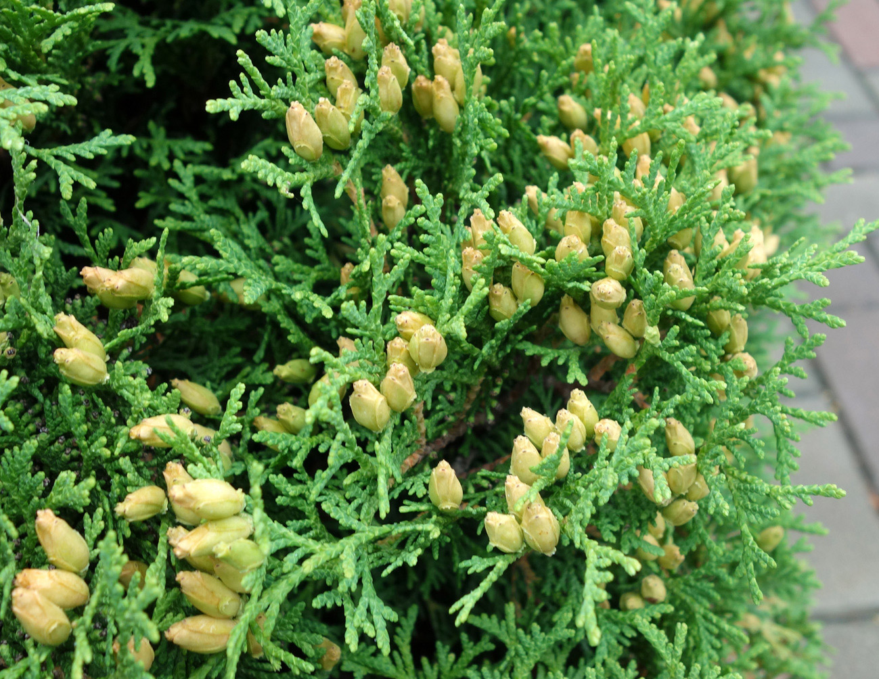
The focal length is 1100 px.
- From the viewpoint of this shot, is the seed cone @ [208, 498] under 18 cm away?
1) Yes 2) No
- 1)
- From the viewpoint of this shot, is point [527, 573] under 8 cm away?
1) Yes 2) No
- 2)
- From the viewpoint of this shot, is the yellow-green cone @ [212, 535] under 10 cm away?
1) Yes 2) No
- 2)
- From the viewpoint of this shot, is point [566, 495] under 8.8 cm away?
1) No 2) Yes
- 1)
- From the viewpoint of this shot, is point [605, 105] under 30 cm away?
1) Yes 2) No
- 1)
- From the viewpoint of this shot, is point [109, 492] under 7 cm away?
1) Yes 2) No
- 2)
